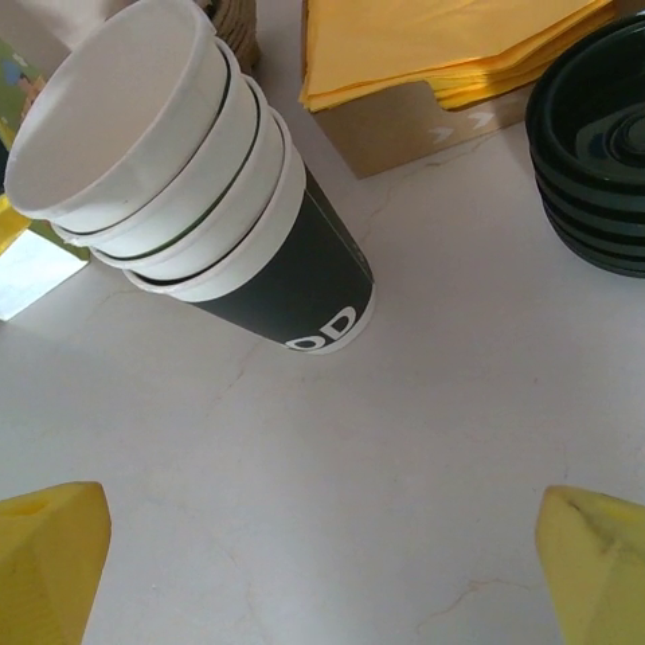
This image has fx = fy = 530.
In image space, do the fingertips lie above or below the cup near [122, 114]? Below
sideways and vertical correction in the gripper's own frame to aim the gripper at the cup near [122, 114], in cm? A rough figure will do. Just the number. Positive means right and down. [-6, -6]
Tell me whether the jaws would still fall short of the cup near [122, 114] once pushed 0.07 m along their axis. Yep
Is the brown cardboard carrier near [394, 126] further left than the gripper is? Nope
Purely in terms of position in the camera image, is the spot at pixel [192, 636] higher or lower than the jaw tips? Lower
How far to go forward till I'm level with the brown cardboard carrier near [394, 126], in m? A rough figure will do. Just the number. 0.23
